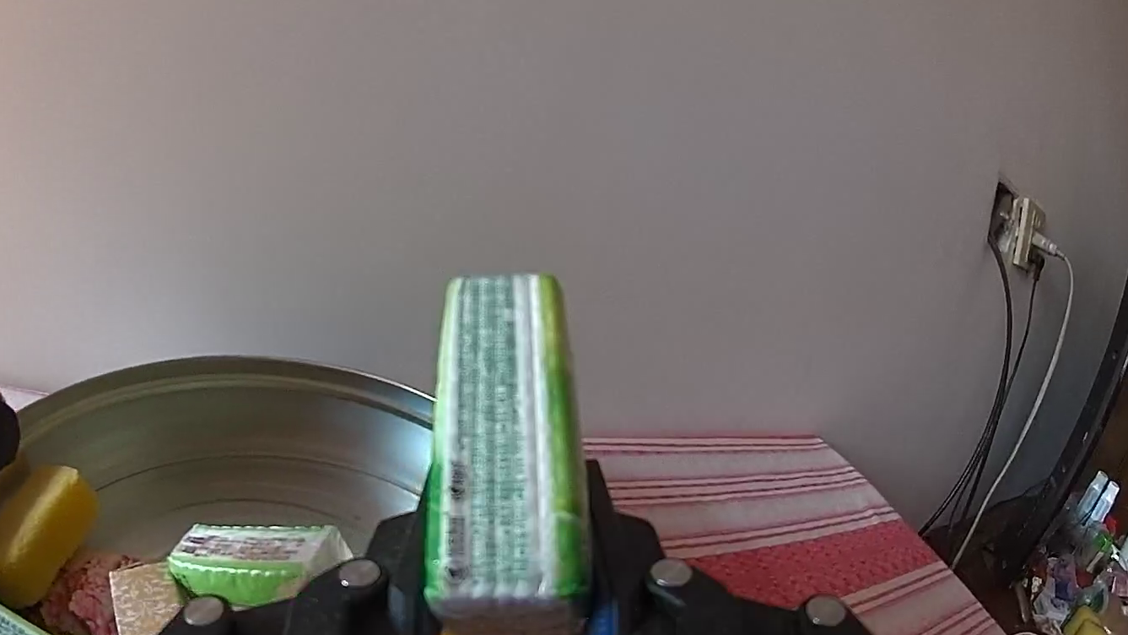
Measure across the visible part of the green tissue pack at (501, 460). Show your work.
Physical span ~ 2.6 cm
Opposite edges: (430, 460), (584, 460)
Apparent span = 584 - 430 = 154 px
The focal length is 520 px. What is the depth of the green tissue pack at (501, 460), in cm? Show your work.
Distance from the camera = focal length * physical span / apparent span = 520 * 2.6 / 154 = 8.8 cm
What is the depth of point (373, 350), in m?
0.304
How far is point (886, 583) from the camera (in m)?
0.229
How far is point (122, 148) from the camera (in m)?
0.225
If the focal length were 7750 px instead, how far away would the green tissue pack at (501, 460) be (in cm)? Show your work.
Distance from the camera = focal length * physical span / apparent span = 7750 * 2.6 / 154 = 130.8 cm
